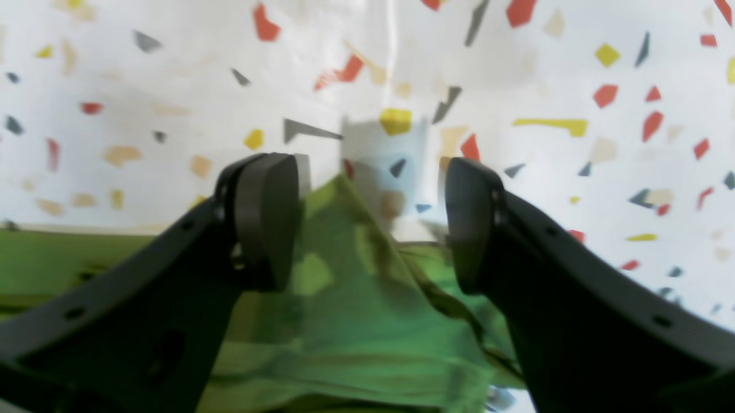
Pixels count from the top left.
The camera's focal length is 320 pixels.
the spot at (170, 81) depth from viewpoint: 118 mm
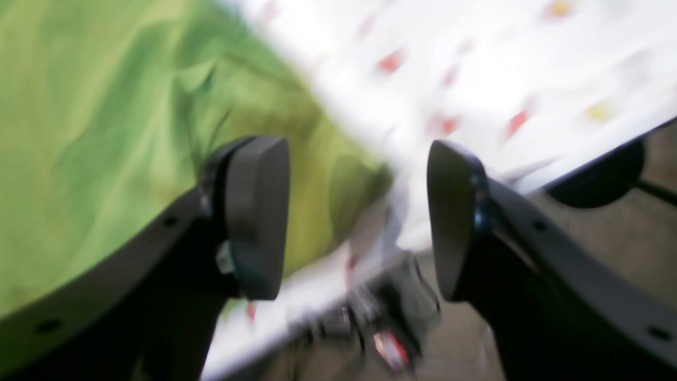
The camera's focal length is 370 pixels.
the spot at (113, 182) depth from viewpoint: 208 mm
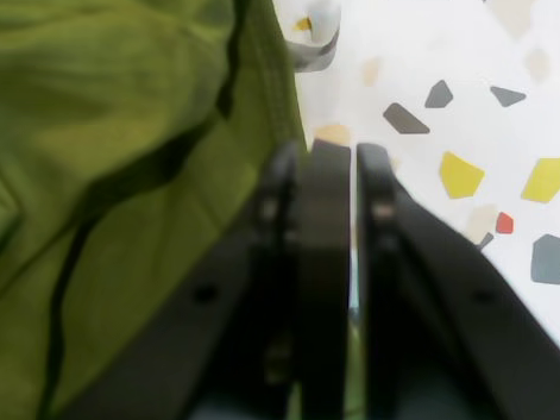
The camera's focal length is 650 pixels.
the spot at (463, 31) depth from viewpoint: 175 mm
